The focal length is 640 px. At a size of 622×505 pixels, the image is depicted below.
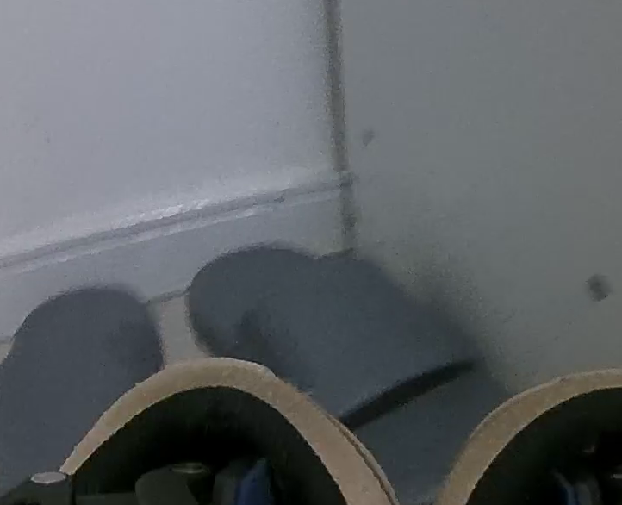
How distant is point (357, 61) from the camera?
405 millimetres

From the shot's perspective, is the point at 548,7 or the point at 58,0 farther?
the point at 58,0

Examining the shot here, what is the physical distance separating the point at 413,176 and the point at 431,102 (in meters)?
0.054

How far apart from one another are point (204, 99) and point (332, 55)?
0.095m

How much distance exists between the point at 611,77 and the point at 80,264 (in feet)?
1.209

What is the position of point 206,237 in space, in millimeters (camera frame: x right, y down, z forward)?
(-77, -11, 465)

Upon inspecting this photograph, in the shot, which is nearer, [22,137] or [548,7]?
[548,7]

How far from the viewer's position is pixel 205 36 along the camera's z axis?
0.415 m

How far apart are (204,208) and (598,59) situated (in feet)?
1.019

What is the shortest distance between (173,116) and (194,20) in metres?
0.067

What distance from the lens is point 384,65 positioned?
37.0 centimetres

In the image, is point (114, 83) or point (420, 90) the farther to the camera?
point (114, 83)

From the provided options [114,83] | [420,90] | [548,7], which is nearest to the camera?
[548,7]

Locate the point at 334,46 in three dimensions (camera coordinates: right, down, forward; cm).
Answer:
(1.4, -14.4, 43.5)

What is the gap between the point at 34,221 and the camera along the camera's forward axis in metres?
0.423

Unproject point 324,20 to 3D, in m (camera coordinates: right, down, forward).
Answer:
(0.006, -0.163, 0.431)

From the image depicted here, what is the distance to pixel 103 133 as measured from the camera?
1.370 ft

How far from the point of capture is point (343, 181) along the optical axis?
0.473 metres

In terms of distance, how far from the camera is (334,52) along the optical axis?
43.7 cm

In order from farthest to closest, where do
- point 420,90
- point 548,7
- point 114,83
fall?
point 114,83 → point 420,90 → point 548,7

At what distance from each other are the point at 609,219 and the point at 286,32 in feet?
0.918

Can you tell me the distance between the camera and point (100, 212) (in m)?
0.436

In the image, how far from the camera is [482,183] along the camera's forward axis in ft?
0.999
